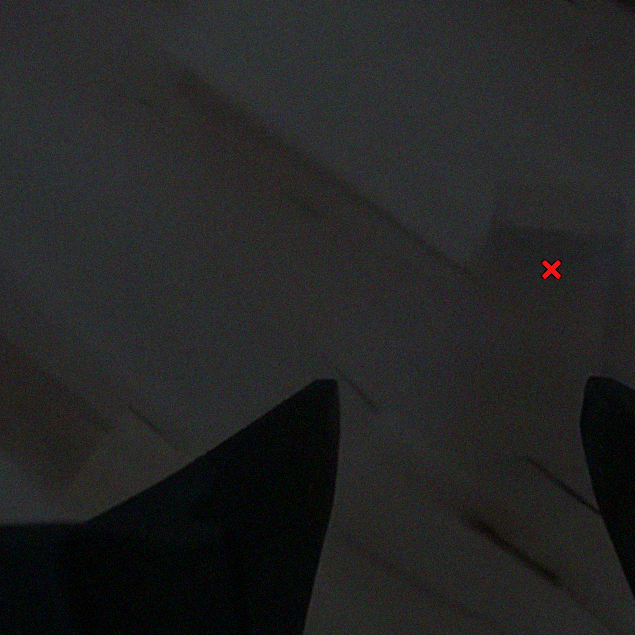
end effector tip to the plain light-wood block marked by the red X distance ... 2.7 inches.
